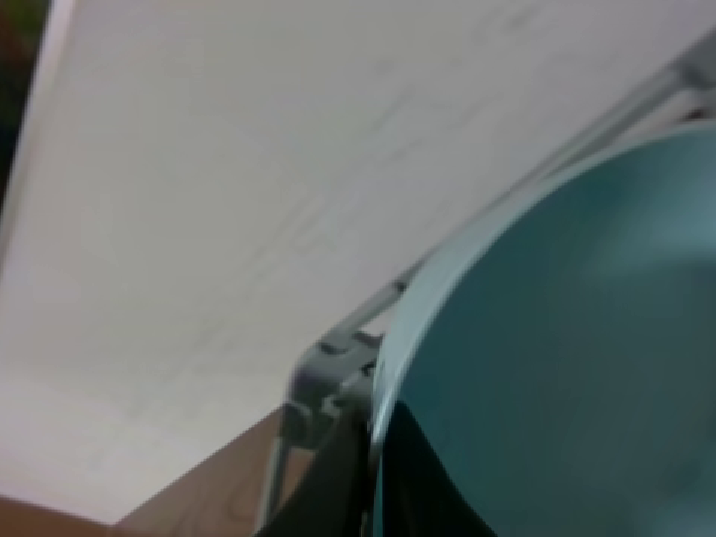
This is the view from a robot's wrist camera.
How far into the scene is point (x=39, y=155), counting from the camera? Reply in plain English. The camera sees point (x=39, y=155) at a depth of 40.2cm.
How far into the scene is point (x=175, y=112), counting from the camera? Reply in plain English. The camera sees point (x=175, y=112) at a depth of 35.2cm.
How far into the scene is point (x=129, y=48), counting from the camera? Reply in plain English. The camera sees point (x=129, y=48) at a depth of 32.4cm.
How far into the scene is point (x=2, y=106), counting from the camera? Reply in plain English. The camera sees point (x=2, y=106) at a depth of 154.9cm.
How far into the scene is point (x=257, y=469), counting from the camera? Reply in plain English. The camera sees point (x=257, y=469) at a depth of 61.2cm.
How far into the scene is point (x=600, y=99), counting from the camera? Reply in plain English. The camera sees point (x=600, y=99) at a depth of 30.6cm.
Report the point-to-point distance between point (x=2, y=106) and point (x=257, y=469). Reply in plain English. The vector from point (x=2, y=106) to point (x=257, y=469) has a length of 158.4cm.
